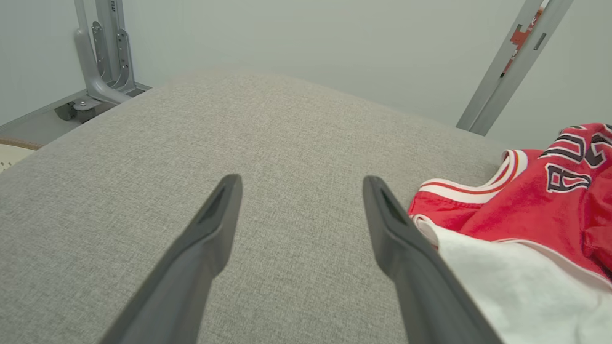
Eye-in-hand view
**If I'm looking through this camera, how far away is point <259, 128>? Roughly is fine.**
Maybe 328 mm.

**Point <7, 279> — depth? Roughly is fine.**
About 168 mm from the camera.

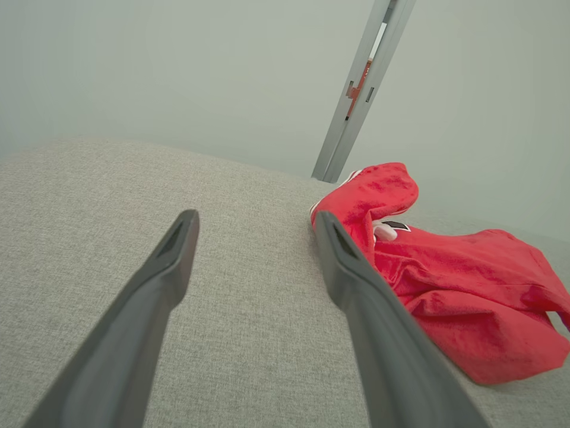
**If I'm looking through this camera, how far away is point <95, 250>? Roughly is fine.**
Maybe 231 mm.

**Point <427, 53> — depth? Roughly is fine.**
About 669 mm from the camera.

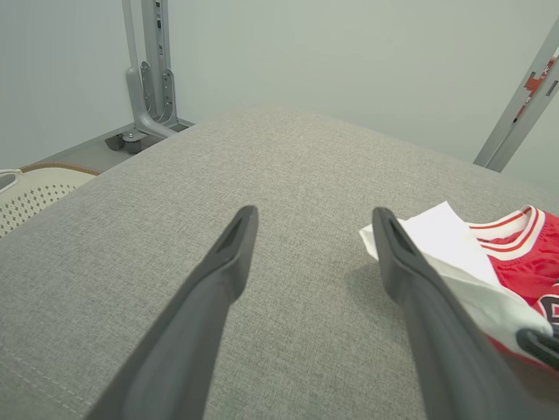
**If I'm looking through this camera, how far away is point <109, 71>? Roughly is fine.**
Maybe 795 mm.

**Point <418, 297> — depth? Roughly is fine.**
About 68 mm from the camera.

